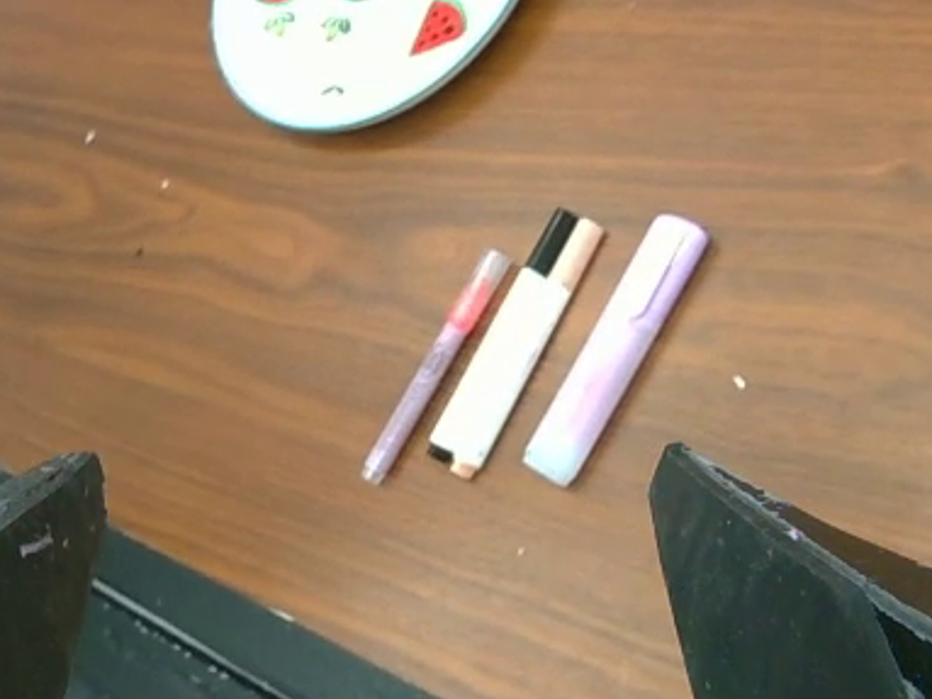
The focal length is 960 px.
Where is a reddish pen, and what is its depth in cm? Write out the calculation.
Position in the image: (490, 271)
Opposite edges: (368, 480), (500, 253)
Span in the image = sqrt((500 - 368)^2 + (480 - 253)^2) = 263 px
True span: about 11.9 cm
Distance from the camera = focal length * true span / span in the image = 960 * 11.9 / 263 = 43.4 cm
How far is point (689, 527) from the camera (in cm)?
13.2
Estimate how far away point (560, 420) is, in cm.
38.9
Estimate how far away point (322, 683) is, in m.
0.43
